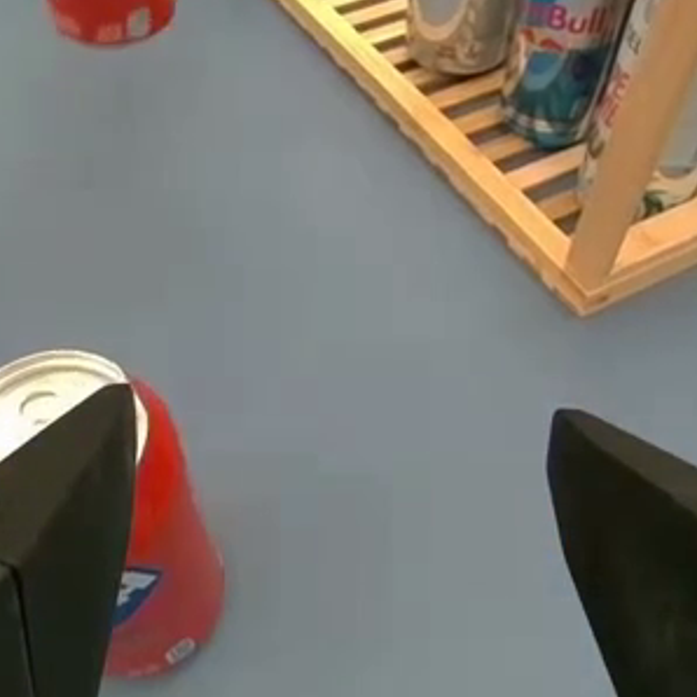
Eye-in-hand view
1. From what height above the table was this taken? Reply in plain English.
The lens's height over the table is 0.290 metres.
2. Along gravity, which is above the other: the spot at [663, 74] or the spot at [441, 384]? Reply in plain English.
Of the spot at [663, 74] and the spot at [441, 384], the spot at [663, 74] is higher.
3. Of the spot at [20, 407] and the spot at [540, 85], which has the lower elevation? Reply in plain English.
The one that's lower is the spot at [540, 85].
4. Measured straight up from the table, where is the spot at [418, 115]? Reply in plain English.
The spot at [418, 115] is 0.016 metres above the table.
